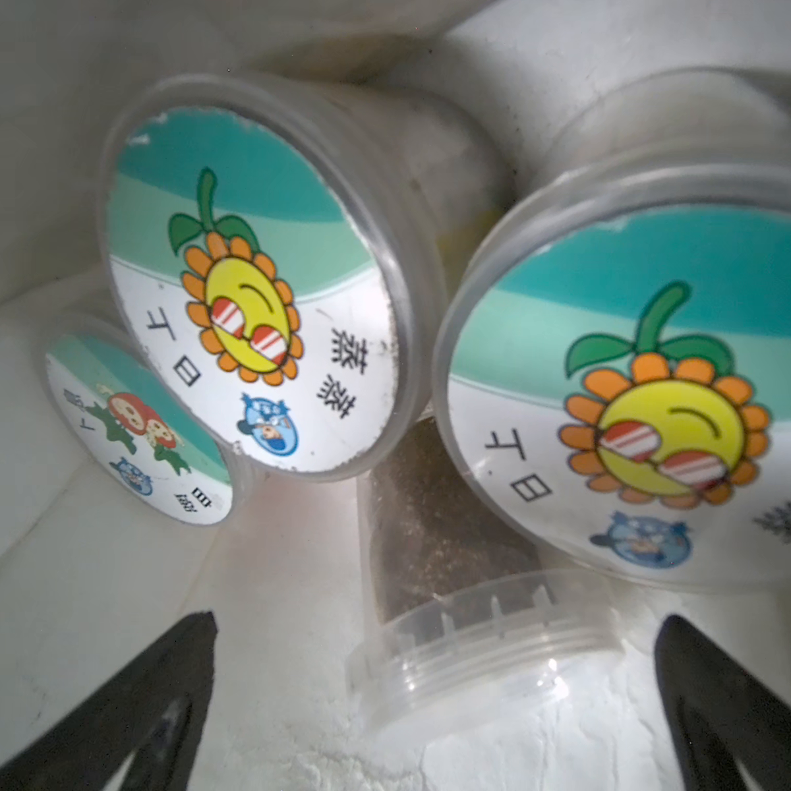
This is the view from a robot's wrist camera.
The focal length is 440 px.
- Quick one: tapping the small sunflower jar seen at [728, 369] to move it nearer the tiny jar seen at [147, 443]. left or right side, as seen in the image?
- right
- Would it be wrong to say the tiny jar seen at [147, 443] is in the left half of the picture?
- no
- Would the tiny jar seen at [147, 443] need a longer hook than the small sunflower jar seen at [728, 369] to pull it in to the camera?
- yes
